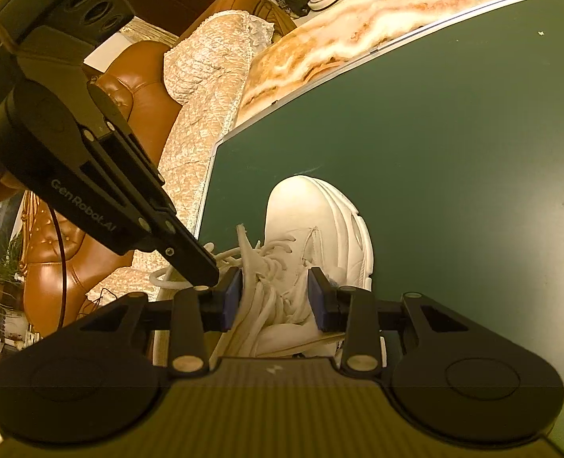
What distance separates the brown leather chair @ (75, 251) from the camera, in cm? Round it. It's roughly 115cm from the lens.
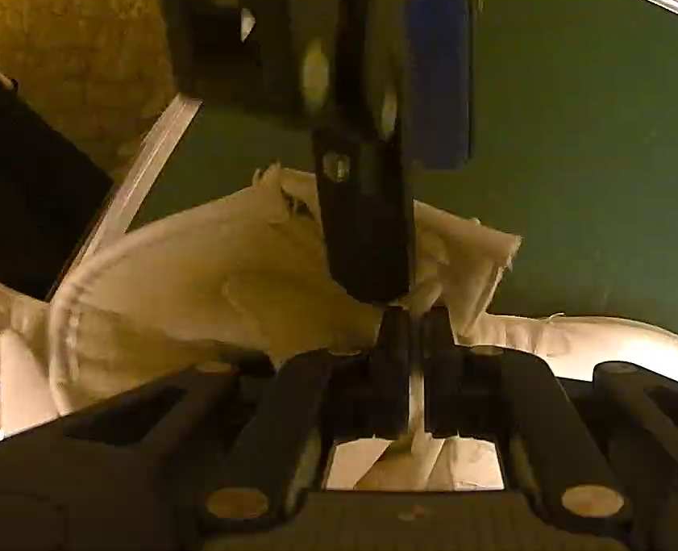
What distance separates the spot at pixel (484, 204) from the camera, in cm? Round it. It's roughly 36cm from the lens.
